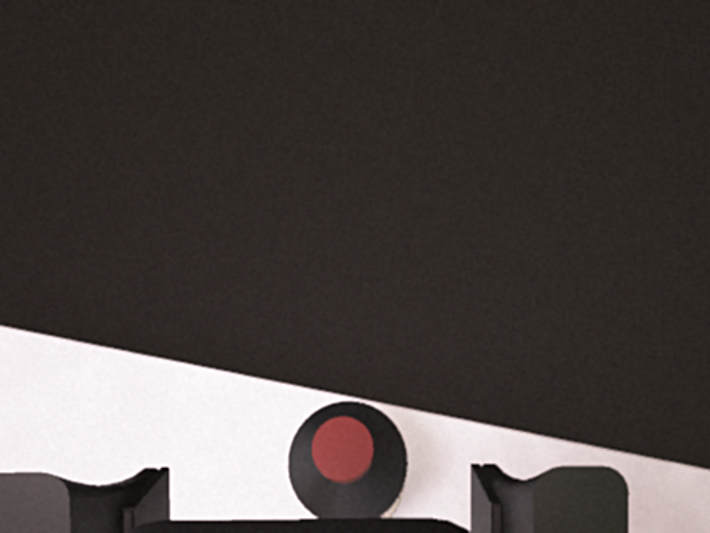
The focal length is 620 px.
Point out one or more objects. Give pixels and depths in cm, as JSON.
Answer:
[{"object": "bottle", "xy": [348, 462], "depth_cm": 29.7}]

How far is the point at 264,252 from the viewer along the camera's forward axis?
149.6 centimetres

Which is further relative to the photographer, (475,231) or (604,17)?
(604,17)

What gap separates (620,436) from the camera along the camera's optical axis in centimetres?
127.1

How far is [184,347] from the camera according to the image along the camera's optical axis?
1.401 meters

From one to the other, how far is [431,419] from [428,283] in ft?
3.315

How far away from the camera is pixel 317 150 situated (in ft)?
5.315

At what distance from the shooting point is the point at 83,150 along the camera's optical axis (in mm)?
1656

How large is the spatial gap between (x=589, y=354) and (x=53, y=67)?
1646mm

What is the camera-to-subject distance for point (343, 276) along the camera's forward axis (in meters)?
1.459

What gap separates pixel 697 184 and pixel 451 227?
0.622 metres

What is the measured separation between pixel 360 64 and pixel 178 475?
1500 millimetres

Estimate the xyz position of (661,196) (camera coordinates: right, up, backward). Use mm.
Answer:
(756, 173, -1511)

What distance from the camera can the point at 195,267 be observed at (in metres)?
1.488

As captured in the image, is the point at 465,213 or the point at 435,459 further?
the point at 465,213

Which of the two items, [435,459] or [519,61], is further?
[519,61]

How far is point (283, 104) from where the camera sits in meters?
1.692

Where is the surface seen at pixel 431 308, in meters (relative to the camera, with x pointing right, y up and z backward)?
(0.175, -0.097, -1.413)
